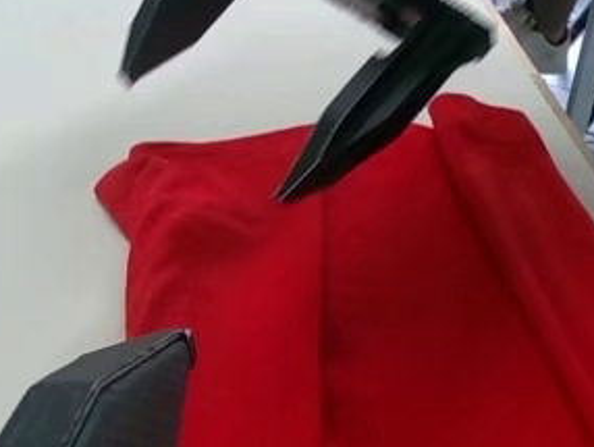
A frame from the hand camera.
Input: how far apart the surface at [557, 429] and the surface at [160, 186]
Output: 7.3 inches
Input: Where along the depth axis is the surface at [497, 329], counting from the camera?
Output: 11.1 inches
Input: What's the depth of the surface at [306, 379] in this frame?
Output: 10.2 inches
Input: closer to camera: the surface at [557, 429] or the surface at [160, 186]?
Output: The surface at [557, 429]
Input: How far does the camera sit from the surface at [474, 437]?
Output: 9.6 inches
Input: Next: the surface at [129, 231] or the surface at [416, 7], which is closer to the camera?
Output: The surface at [416, 7]
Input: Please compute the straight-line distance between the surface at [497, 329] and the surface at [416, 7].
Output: 4.4 inches
